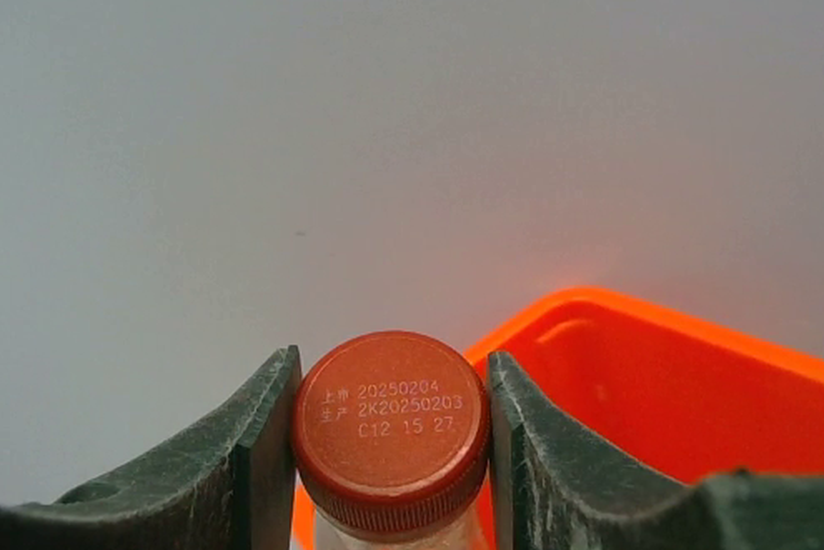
| the red cap at pixel 392,415 width, estimated | 3.6 cm |
| the red cap at pixel 392,415 observed depth | 12.4 cm |
| the red cap at pixel 392,415 → the orange bin at pixel 698,399 length | 40.5 cm |
